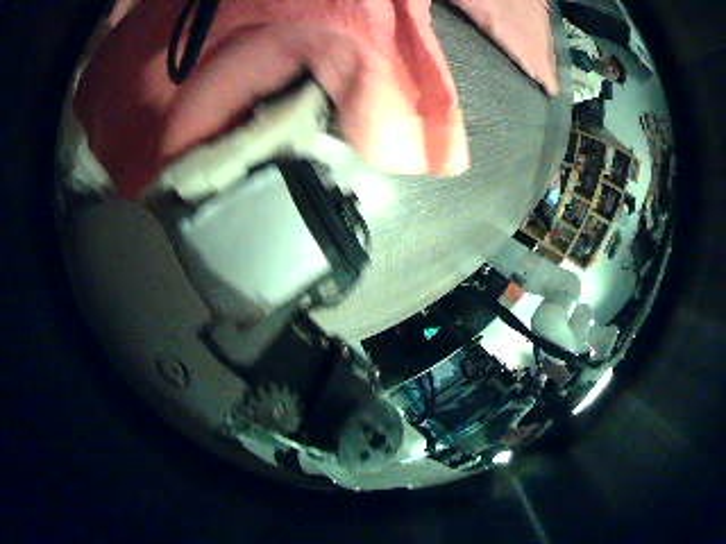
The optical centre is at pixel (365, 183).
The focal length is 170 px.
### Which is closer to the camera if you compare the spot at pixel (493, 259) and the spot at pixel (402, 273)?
In this photo, of the spot at pixel (493, 259) and the spot at pixel (402, 273), the one closer to the camera is the spot at pixel (402, 273).

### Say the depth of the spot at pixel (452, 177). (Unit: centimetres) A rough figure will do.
The estimated depth of the spot at pixel (452, 177) from the camera is 11 cm.

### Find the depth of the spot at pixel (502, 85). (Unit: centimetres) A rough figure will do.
The camera is separated from the spot at pixel (502, 85) by 10 cm.

